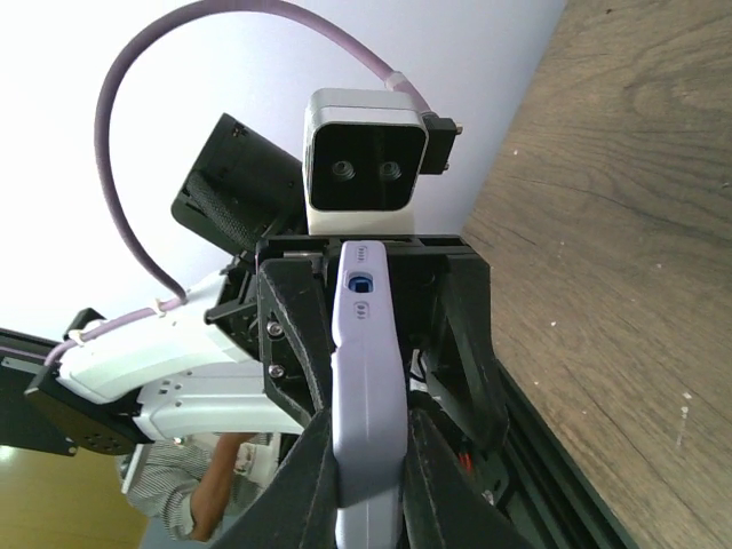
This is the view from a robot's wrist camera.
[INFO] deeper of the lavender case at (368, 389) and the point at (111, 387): The point at (111, 387).
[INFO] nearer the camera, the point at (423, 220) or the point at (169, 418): The point at (169, 418).
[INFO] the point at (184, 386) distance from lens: 0.419 m.
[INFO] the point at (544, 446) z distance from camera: 0.365 m.
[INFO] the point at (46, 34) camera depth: 0.553 m.
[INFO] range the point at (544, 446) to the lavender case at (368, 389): 0.342 m.
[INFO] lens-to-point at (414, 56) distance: 0.618 m.
